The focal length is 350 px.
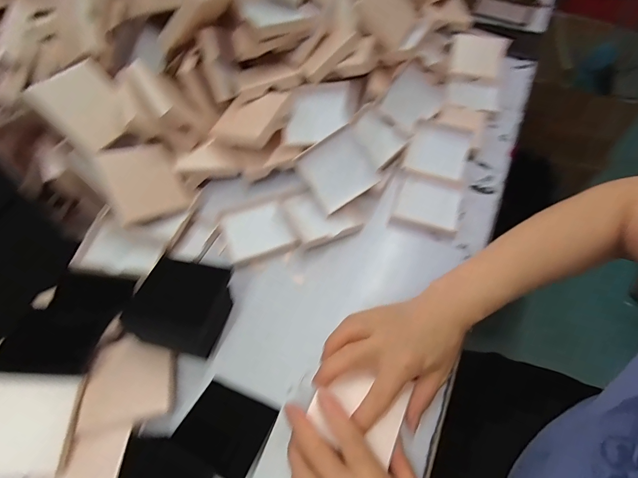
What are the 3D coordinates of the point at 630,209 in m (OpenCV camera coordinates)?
(0.259, -0.024, 0.294)

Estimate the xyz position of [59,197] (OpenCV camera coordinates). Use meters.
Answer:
(-0.294, -0.048, 0.401)

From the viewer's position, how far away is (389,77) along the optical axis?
486 millimetres

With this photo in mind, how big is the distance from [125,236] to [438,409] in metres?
0.358

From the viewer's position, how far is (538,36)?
2.057 ft

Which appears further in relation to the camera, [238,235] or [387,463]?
[238,235]

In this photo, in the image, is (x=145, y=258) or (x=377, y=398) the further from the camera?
(x=145, y=258)

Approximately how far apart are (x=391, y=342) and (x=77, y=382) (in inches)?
10.72

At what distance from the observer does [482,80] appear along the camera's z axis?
22.43 inches

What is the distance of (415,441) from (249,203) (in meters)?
0.310

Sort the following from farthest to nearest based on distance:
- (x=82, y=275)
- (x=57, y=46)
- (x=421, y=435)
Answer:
(x=57, y=46), (x=82, y=275), (x=421, y=435)

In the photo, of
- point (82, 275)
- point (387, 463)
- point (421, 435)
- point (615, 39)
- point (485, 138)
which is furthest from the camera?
point (615, 39)

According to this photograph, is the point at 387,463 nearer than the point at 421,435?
Yes

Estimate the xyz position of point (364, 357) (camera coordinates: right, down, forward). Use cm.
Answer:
(3.9, 10.4, 30.9)

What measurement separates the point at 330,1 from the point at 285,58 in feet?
0.377

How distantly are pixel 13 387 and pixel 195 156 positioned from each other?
0.286m

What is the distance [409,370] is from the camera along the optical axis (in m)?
0.301

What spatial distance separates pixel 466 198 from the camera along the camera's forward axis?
453 mm

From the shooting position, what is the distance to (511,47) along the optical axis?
1.966 ft

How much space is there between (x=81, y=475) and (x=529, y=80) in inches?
30.30

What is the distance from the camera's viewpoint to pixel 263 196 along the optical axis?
1.444 ft

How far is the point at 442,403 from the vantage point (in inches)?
13.08

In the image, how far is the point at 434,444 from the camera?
31.4 centimetres
